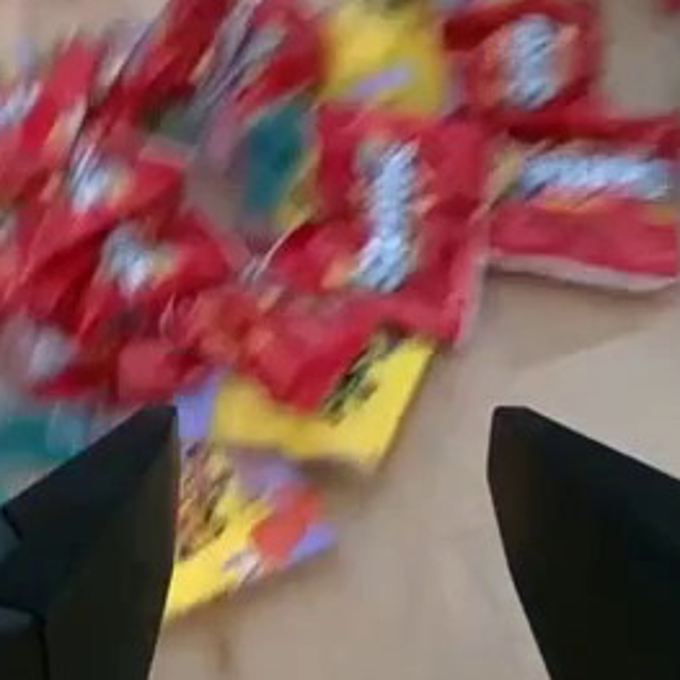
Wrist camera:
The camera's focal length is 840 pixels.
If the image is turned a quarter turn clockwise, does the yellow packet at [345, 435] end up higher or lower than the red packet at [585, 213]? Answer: Higher
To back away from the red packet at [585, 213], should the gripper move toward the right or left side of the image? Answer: Left
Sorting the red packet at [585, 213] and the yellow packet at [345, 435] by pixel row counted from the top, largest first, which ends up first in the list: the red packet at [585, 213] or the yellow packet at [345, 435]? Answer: The yellow packet
